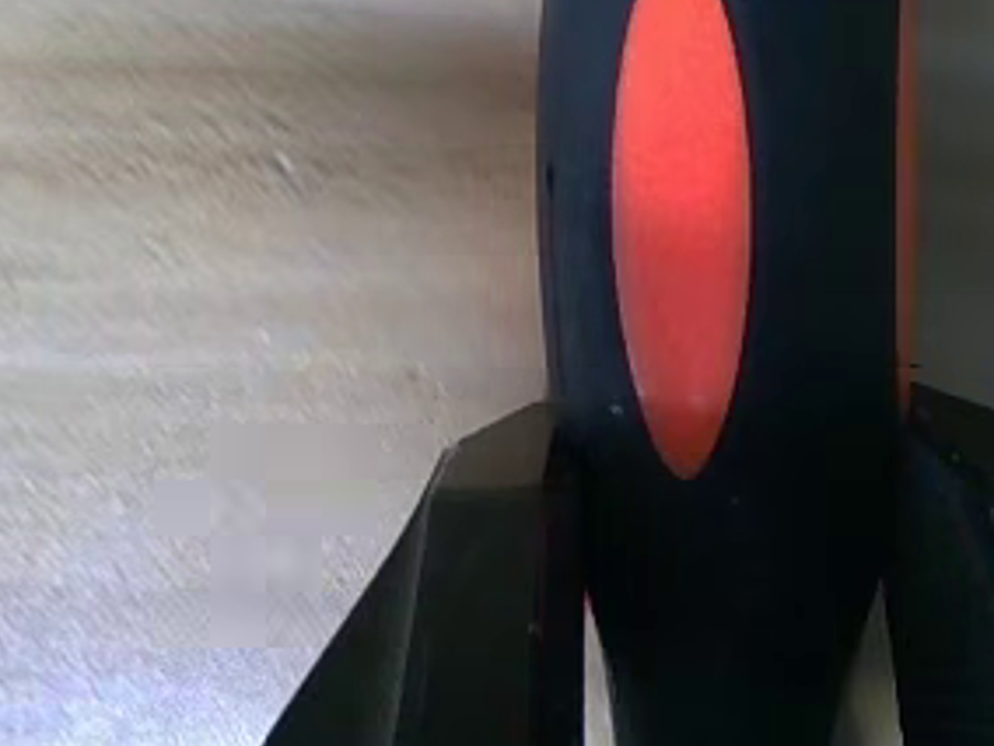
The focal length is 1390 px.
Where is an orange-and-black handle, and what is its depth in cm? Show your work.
Location: (722, 22)
Endpoints: (551, 376), (901, 376)
Span in the image = 901 − 551 = 350 px
Physical span ≈ 2.3 cm
Depth = focal length × physical span / span in the image = 1390 × 2.3 / 350 = 9.1 cm
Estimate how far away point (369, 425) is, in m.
0.108
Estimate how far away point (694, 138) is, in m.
0.084
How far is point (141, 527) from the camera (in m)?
0.108
